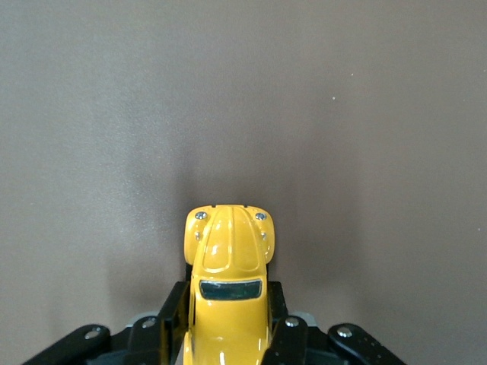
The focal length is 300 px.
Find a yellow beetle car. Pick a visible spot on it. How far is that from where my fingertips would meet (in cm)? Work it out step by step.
Where the fingertips would meet: pixel (227, 297), depth ≈ 16.4 cm
Yellow beetle car: pixel (227, 293), depth ≈ 13.5 cm
Ahead = object depth - fingertip depth = 13.5 - 16.4 = -2.9 cm
Right of the fingertips ≈ 0.2 cm
Down from the fingertips ≈ -1.3 cm
Distance = √(ahead² + right² + down²) = √((-2.9)² + 0.2² + (-1.3)²) = 3.2 cm
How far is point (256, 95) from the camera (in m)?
0.168
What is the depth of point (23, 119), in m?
0.152
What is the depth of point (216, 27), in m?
0.164
